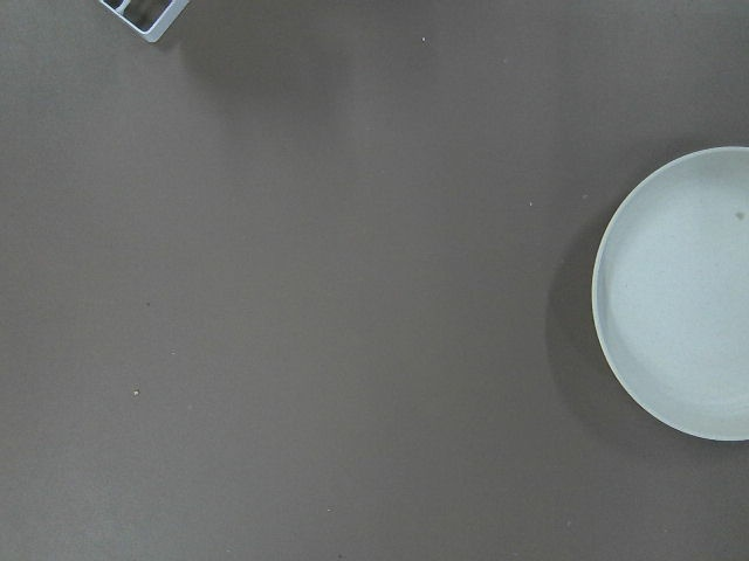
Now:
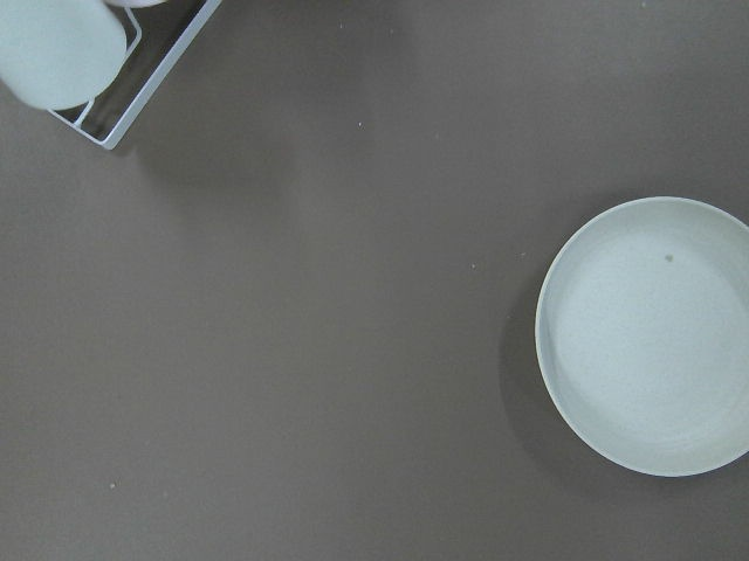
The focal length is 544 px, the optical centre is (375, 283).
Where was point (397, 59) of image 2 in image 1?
out of view
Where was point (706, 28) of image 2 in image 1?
out of view
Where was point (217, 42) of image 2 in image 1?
out of view
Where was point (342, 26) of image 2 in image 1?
out of view
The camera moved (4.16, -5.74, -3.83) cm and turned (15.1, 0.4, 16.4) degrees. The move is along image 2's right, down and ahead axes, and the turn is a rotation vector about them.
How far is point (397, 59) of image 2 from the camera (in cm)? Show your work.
Same point in image 1: out of view, so can't triangulate
Depth ≈ 49.4 cm
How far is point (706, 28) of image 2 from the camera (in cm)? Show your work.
Same point in image 1: out of view, so can't triangulate
Depth ≈ 50.4 cm
